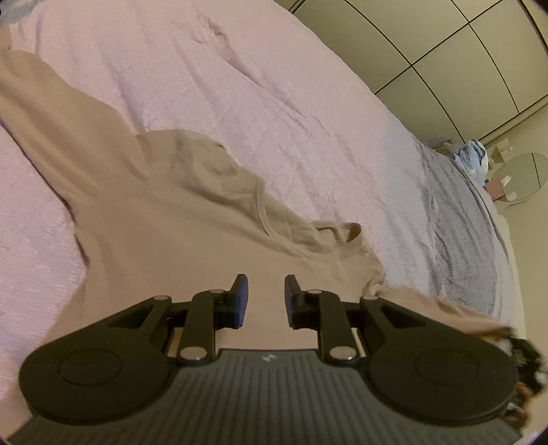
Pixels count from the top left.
Pixel <195, 203> appears at a camera distance of 10.4in.
Measured in 3D, the distance from pixel <185, 122> to pixel <228, 261> is 7.3in.
Out of pixel <289, 140> and pixel <468, 285>, the one further from the camera is pixel <468, 285>.
